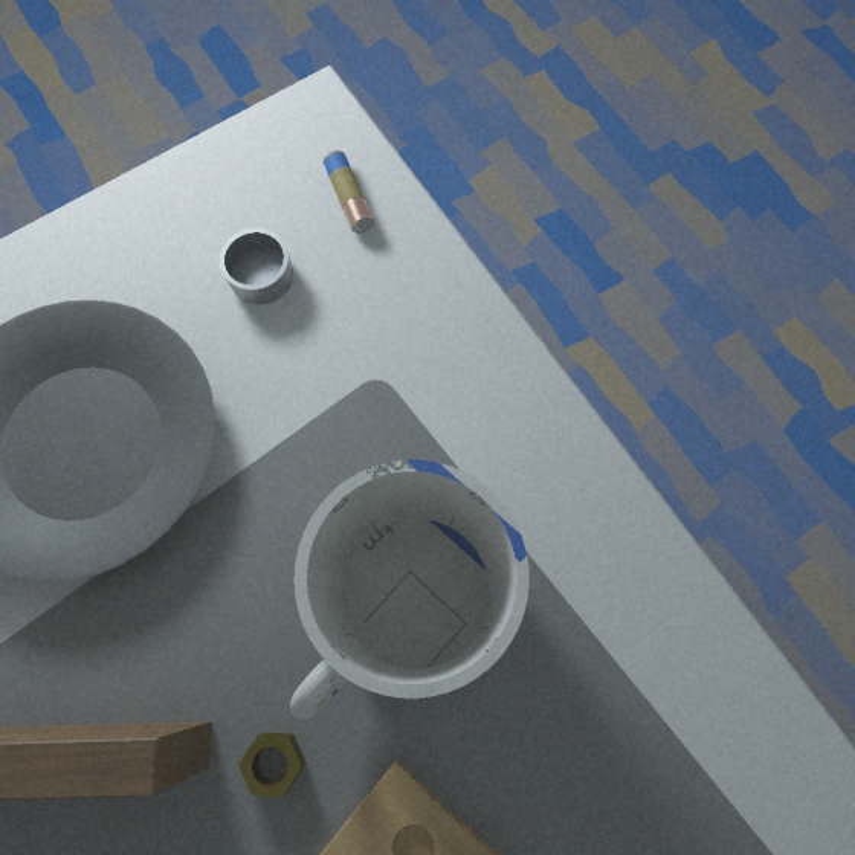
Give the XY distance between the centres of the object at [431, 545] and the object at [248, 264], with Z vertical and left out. 20.2 cm
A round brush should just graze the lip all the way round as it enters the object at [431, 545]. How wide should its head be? 8.2 cm
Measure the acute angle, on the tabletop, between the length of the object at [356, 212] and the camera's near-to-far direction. 21°
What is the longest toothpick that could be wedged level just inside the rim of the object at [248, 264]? 3.3 cm
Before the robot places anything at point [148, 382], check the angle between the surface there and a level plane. 27°
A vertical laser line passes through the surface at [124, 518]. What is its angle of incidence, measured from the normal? 27°
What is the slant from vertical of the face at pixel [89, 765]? 90°
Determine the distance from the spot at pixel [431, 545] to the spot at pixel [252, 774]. 13.5 cm
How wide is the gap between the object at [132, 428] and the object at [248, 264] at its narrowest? 4.0 cm
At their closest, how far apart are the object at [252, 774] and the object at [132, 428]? 10.4 cm
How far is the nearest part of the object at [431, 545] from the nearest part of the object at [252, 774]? 2.5 cm
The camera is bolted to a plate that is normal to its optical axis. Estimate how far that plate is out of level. 17°
